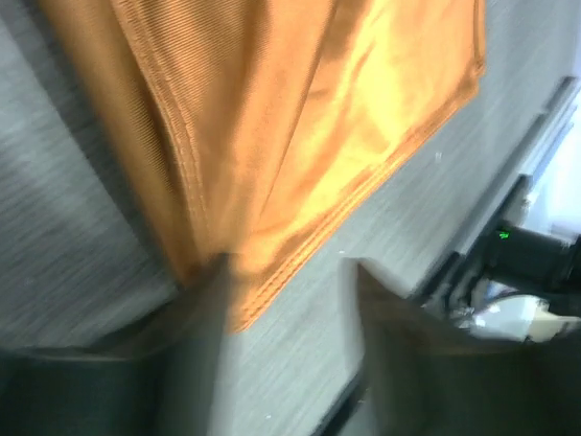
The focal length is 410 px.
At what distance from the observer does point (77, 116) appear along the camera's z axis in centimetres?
10.4

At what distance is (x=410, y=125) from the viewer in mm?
230

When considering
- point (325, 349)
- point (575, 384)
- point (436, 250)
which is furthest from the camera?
point (436, 250)

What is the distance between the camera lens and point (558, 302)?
0.365 m

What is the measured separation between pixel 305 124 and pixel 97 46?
0.084 m

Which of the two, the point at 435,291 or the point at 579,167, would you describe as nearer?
the point at 435,291

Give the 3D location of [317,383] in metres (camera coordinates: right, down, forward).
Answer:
(0.016, 0.098, 0.245)

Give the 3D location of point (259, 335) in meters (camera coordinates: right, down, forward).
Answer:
(-0.014, 0.053, 0.188)

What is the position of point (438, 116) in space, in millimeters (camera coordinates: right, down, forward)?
(93, -63, 253)

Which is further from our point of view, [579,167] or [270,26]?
[579,167]

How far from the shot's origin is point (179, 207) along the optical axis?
130mm

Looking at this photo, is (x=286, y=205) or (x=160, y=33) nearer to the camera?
(x=160, y=33)

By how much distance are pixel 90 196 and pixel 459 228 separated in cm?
32.1

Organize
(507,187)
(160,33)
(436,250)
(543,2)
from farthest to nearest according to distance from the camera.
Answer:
1. (507,187)
2. (543,2)
3. (436,250)
4. (160,33)

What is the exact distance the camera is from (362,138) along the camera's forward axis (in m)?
0.197

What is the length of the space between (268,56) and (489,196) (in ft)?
1.084

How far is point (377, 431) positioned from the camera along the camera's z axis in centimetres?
8.9

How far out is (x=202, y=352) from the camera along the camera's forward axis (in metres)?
0.088

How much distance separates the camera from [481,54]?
27.1cm

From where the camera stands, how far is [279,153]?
156 millimetres

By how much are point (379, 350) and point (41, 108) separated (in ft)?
0.313

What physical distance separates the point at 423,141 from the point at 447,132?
0.134 ft
